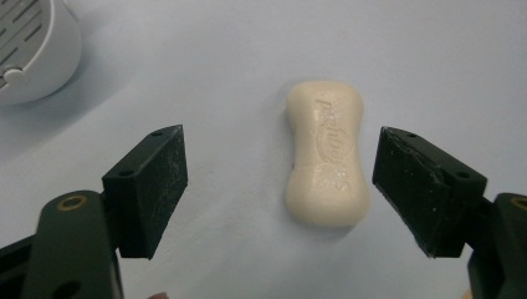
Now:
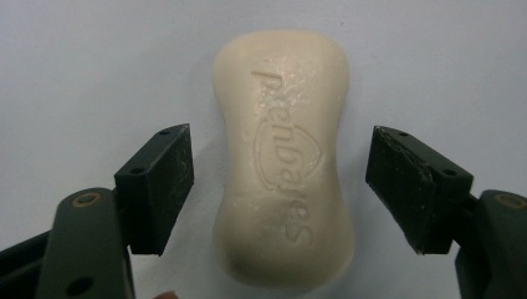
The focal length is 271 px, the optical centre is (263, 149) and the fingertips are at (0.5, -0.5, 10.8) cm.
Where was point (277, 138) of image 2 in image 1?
[329, 134]
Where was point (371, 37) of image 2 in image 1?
[371, 89]
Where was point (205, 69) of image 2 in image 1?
[274, 100]
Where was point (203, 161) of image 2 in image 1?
[270, 156]
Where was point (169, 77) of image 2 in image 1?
[250, 104]
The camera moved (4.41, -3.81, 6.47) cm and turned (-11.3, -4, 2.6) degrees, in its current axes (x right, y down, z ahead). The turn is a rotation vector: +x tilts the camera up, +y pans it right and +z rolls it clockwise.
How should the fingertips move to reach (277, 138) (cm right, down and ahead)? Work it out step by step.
In image 1: (329, 134)
Lens distortion: small
Corrected for the turn = (329, 134) rotated by (11.3, 4, -2.6) degrees = (350, 75)
Shift in x = 350 - 277 = 73 px
Pixels from centre = 350 - 263 = 87 px
Depth = (focal length × move right - pixels from centre × move ahead) / shift = (271 × 4.41 - 87 × 6.47) / 73 = (1195.11 - 562.89) / 73 = 632.22 / 73 = 8.7 cm
Right of the camera = (x - centre x) × depth / focal length = (277 - 263) × 8.7 / 271 = 0.4 cm
Down from the camera = (y - centre y) × depth / focal length = (138 - 149) × 8.7 / 271 = -0.4 cm
Offset = (right, down, depth) - fingertips = (0.4, -0.4, 8.7) - (0.5, -0.5, 10.8) = (-0.1, 0.1, -2.1) cm
If I closed now, would that point be between the fingertips? yes
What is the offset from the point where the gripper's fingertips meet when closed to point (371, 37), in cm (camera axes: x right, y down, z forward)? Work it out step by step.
In image 1: (371, 89)
Lens distortion: small
Corrected for the turn = (371, 89) rotated by (11.3, 4, -2.6) degrees = (398, 21)
Shift in x = 398 - 371 = 27 px
Pixels from centre = 398 - 263 = 135 px
Depth = (focal length × move right - pixels from centre × move ahead) / shift = (271 × 4.41 - 135 × 6.47) / 27 = (1195.11 - 873.45) / 27 = 321.66 / 27 = 11.9 cm
Right of the camera = (x - centre x) × depth / focal length = (371 - 263) × 11.9 / 271 = 4.7 cm
Down from the camera = (y - centre y) × depth / focal length = (37 - 149) × 11.9 / 271 = -4.9 cm
Offset = (right, down, depth) - fingertips = (4.7, -4.9, 11.9) - (0.5, -0.5, 10.8) = (4.2, -4.4, 1.1) cm
If I closed now, would that point be between the fingertips? no
